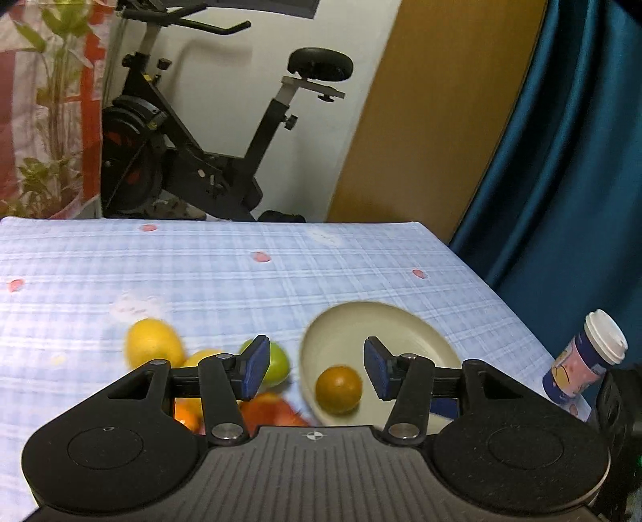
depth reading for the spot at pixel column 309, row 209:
1343 millimeters
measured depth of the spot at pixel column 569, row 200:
398 millimeters
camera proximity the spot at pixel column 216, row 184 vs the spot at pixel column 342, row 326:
The spot at pixel column 342, row 326
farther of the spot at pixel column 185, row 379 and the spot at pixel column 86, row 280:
The spot at pixel column 86, row 280
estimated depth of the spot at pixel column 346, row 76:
745 millimeters
